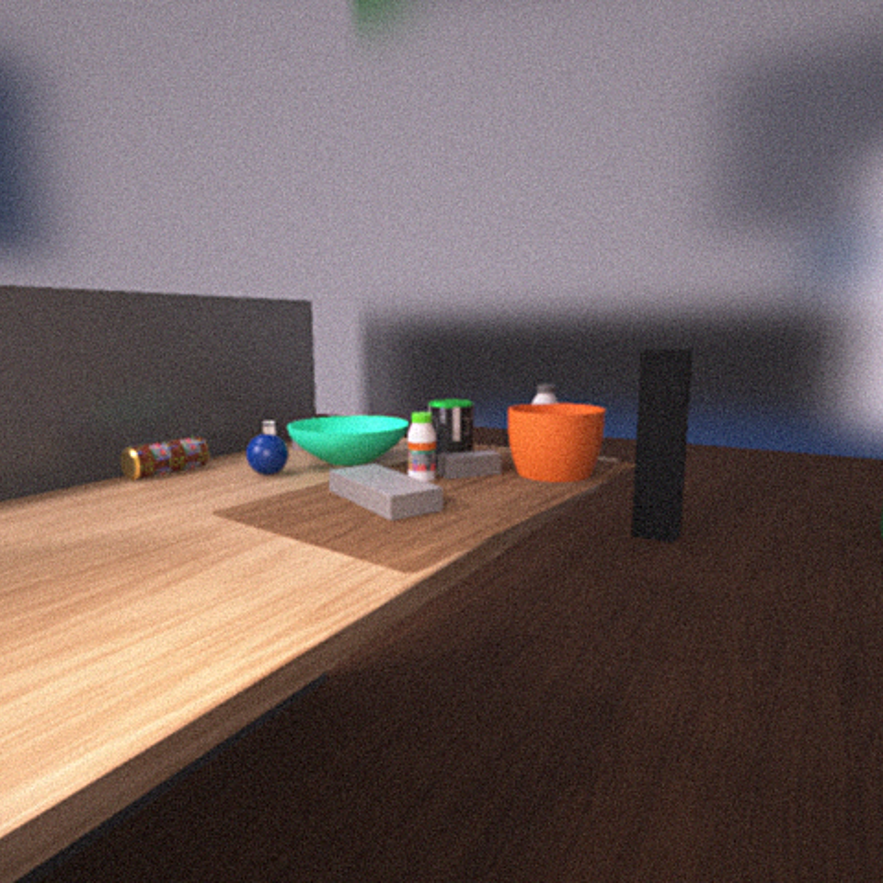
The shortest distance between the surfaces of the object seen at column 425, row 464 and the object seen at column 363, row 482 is 6 cm.
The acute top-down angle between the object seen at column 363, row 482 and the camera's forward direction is 35 deg.
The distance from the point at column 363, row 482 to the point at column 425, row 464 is 16 cm.
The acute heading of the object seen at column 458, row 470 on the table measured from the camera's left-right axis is 23 deg.
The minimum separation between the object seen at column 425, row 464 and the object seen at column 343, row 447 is 6 cm.
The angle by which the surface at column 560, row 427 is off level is 88 deg.
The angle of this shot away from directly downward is 80 deg.
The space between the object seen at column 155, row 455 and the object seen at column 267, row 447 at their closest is 9 cm.
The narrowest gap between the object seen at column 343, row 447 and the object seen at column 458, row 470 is 9 cm.
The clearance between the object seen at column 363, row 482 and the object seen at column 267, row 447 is 12 cm.
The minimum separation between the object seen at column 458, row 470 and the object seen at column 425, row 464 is 1 cm.
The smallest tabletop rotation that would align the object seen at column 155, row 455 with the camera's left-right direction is 57 deg.
